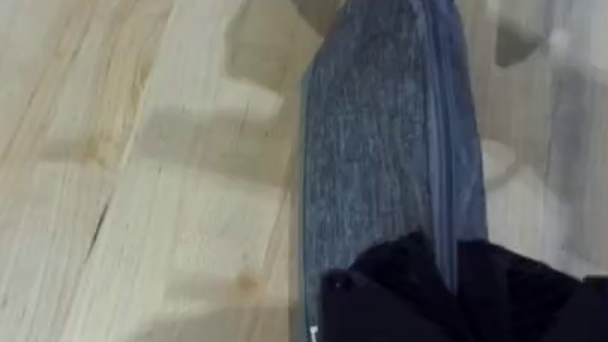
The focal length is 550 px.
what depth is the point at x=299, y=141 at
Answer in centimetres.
30.5 cm
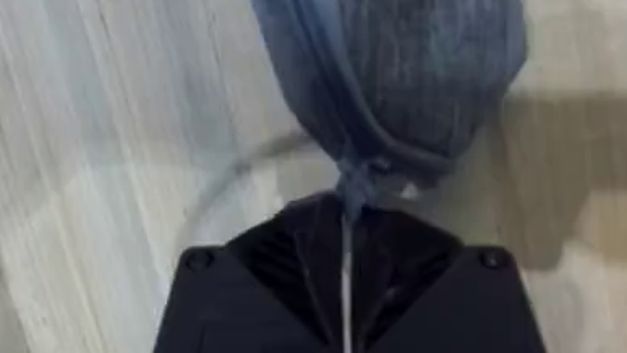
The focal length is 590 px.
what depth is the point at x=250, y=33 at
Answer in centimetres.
22.7 cm
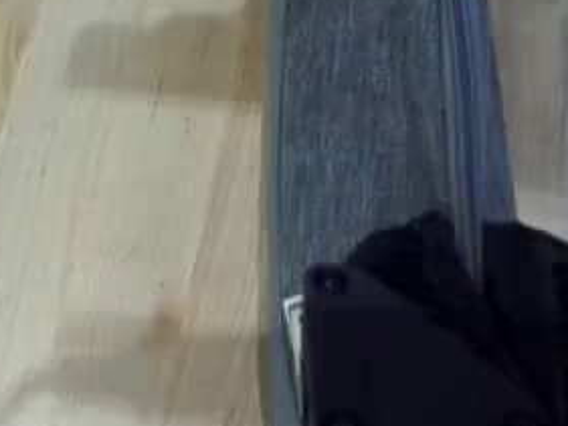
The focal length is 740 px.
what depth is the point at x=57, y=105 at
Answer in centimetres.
30.6 cm
